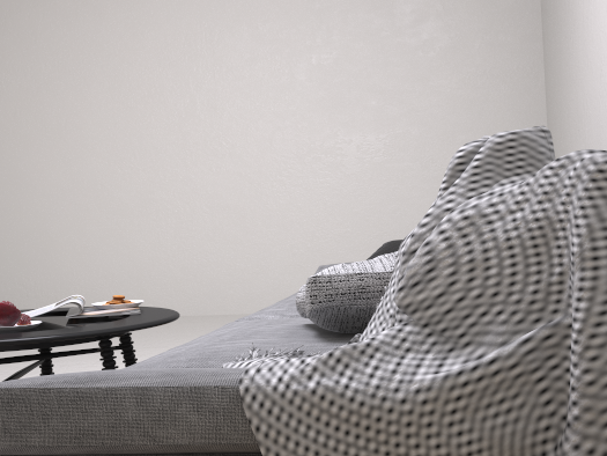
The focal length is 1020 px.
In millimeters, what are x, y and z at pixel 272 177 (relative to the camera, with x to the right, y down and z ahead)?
(-236, -381, 7721)

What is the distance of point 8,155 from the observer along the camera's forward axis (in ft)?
26.6

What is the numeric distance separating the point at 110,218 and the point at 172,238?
0.53 m

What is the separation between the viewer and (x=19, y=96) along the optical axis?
8.08m

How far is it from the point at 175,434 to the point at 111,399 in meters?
0.10

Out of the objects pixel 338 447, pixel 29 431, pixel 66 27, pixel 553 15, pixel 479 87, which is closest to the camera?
pixel 338 447

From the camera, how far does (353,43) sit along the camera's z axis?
7.59 m

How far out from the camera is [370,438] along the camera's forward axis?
1291mm

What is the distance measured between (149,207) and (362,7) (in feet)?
7.29

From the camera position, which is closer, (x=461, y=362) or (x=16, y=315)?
(x=461, y=362)

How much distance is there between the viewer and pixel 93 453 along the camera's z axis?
4.54 feet

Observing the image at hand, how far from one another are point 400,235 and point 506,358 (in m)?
6.31

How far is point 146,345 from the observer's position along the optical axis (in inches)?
240

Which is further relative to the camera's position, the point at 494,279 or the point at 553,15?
the point at 553,15

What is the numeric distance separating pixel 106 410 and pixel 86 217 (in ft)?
22.3

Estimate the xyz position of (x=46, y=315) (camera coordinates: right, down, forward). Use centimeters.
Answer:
(-82, 28, 328)

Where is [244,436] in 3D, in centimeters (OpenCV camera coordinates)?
(-8, 27, 133)

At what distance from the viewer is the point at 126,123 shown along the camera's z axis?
26.0ft

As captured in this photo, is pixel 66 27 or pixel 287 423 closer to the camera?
pixel 287 423

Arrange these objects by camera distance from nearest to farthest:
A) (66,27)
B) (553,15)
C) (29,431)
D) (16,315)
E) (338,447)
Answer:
(338,447) < (29,431) < (16,315) < (553,15) < (66,27)

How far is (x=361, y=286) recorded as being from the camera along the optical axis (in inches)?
81.3

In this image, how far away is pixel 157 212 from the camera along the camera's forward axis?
7.89 metres

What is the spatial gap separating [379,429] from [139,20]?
22.9ft
